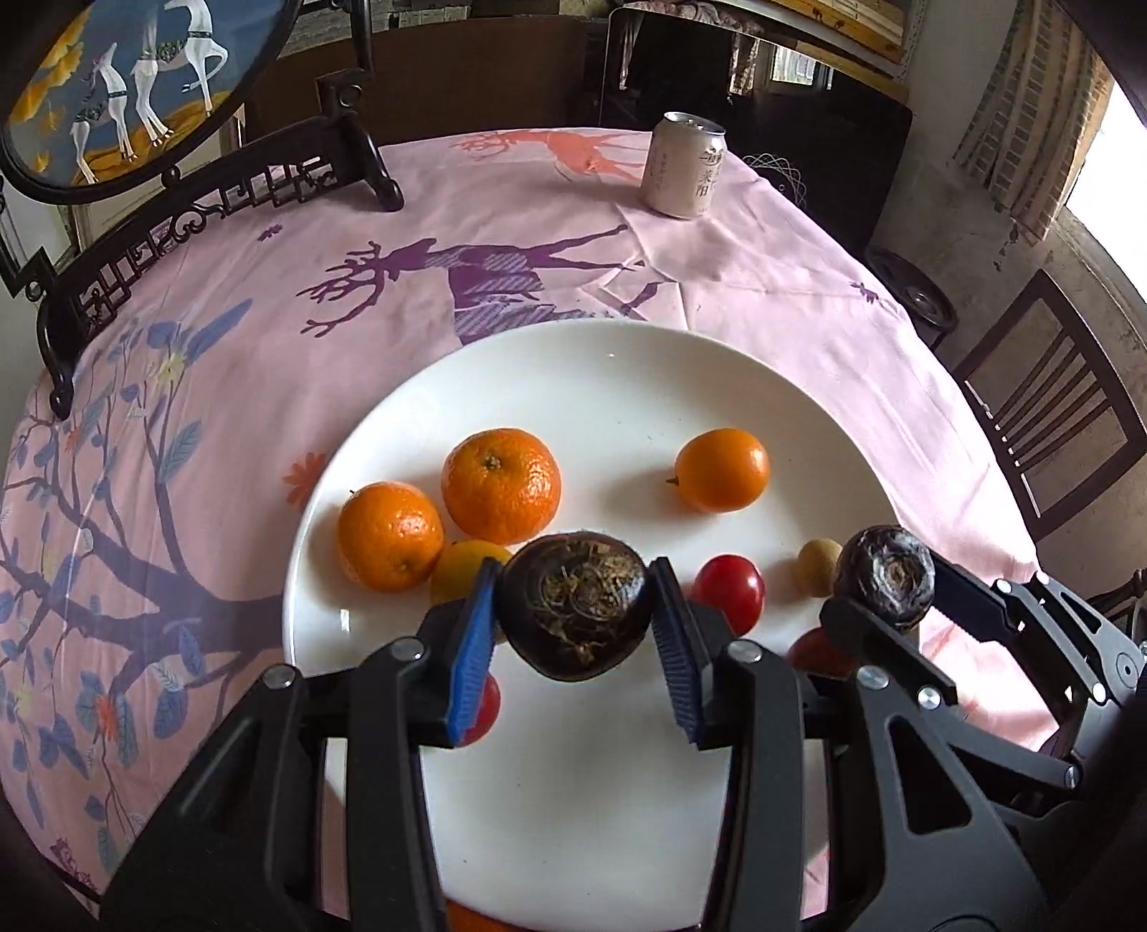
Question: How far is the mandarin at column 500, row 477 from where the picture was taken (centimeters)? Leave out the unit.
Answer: 15.1

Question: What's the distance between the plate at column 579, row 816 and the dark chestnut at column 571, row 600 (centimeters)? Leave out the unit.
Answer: 9.8

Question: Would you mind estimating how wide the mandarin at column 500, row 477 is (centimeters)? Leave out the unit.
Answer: 4.3

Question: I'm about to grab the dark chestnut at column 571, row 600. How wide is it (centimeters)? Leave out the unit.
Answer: 3.8

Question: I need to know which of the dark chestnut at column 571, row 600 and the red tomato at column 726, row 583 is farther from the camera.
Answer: red tomato

